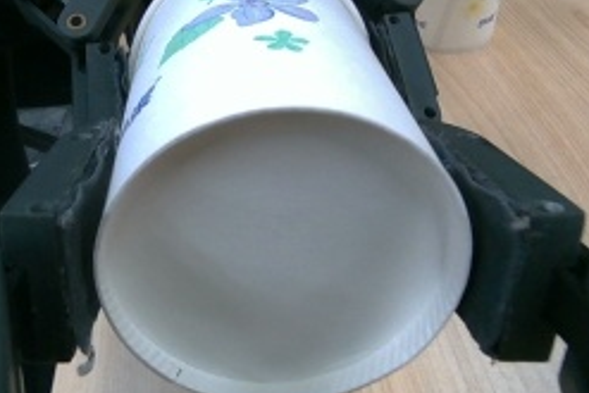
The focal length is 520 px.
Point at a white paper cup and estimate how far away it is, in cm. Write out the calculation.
Location: (282, 256)
Edge pixels: (96, 277), (405, 106)
Size in pixels = √((405 − 96)² + (277 − 106)²) = 353 px
Physical size ≈ 5.1 cm
Depth = focal length × physical size ÷ size in pixels = 520 × 5.1 ÷ 353 = 7.5 cm
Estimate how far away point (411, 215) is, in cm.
7.3
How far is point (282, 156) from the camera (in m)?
0.070
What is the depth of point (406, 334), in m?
0.079
